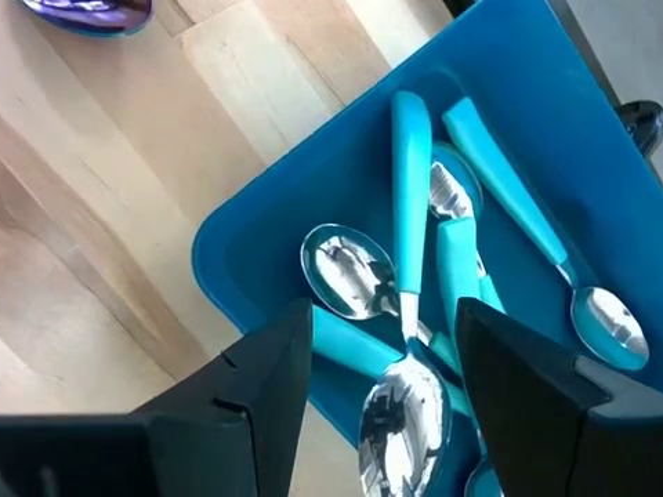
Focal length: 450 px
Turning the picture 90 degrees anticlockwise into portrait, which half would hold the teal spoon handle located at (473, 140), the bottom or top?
Top.
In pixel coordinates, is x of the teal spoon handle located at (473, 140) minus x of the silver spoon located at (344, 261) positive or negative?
Positive.
